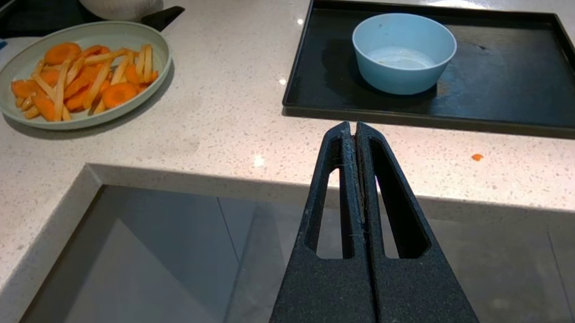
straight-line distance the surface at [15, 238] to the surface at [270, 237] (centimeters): 93.1
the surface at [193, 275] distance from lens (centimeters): 77.9
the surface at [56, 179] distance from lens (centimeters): 41.4
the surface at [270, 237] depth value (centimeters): 126.6
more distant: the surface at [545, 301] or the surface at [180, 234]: surface at [545, 301]
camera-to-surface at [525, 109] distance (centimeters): 44.6
